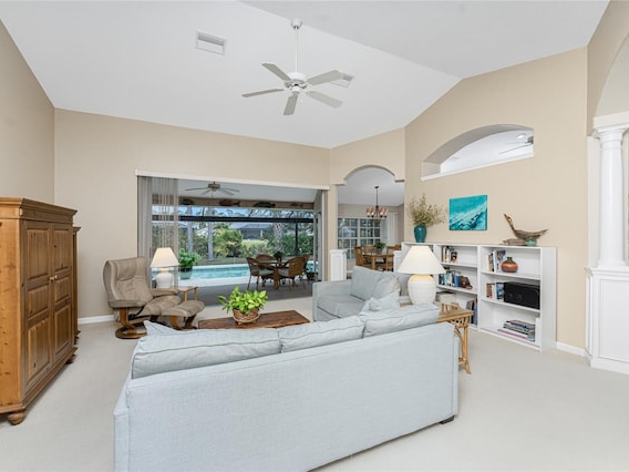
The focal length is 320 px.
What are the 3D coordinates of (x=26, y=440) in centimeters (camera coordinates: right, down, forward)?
(-195, 138, 212)

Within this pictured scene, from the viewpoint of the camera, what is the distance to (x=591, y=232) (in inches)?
139

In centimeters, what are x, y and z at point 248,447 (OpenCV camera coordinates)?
(-34, 108, 162)

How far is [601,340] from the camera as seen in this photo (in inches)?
127

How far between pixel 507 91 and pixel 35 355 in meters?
5.97

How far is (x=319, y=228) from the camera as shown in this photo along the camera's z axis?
738 centimetres

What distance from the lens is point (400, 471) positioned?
1.82 m

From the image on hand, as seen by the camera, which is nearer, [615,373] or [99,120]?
[615,373]

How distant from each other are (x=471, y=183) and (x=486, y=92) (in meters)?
1.29

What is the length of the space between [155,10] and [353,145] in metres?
4.23

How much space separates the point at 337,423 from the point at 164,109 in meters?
5.07

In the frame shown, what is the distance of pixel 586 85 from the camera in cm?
359

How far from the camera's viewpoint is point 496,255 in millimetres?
4351

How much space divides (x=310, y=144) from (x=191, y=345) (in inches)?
225

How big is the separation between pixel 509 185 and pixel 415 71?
210 centimetres

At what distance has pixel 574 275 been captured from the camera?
3.67 m

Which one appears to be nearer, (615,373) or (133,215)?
(615,373)

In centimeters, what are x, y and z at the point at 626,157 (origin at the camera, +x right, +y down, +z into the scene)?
(334, -84, 342)

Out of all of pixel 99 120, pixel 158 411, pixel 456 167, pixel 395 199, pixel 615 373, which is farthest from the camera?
pixel 395 199

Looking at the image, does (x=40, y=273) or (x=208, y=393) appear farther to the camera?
(x=40, y=273)

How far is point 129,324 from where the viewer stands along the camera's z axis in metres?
4.11

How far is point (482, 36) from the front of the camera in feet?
12.0

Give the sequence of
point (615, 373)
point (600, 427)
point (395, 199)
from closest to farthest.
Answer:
point (600, 427) < point (615, 373) < point (395, 199)
